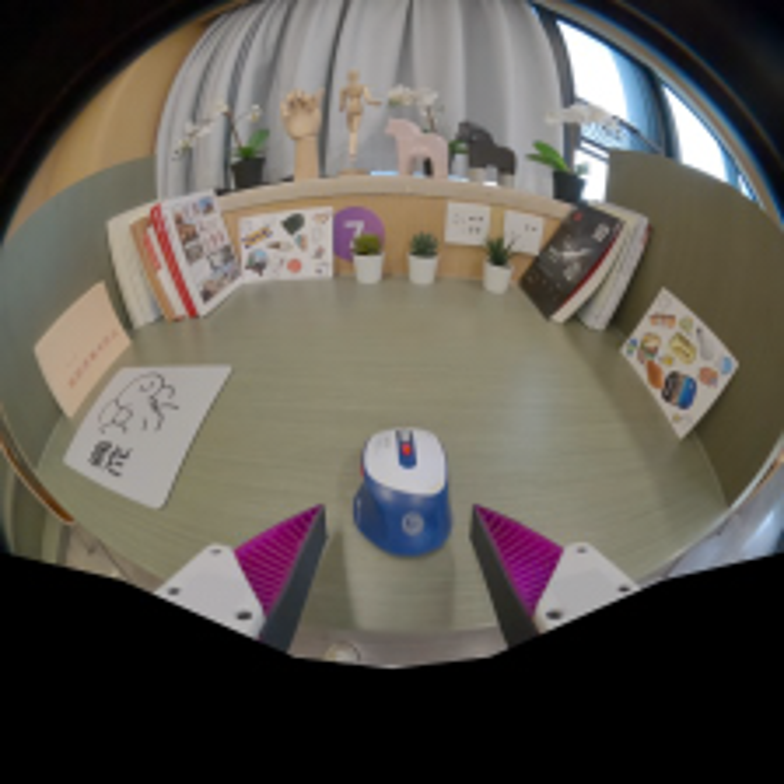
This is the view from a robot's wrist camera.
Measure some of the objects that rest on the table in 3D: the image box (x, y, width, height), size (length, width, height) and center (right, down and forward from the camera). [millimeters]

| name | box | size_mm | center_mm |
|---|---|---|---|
| blue and white mouse | [354, 427, 98, 129] | [100, 66, 40] | [5, 71, 218] |

